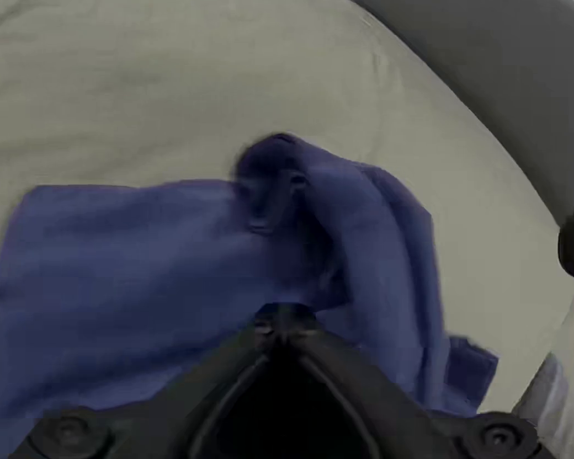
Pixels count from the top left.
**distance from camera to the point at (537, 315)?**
About 0.328 m

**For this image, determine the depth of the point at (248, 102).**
About 0.287 m

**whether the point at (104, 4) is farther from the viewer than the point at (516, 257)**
Nope

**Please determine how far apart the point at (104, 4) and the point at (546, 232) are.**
About 0.892 m

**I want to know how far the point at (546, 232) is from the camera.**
About 0.539 m

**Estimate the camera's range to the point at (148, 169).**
About 0.192 m

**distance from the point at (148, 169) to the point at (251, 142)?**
About 0.095 m

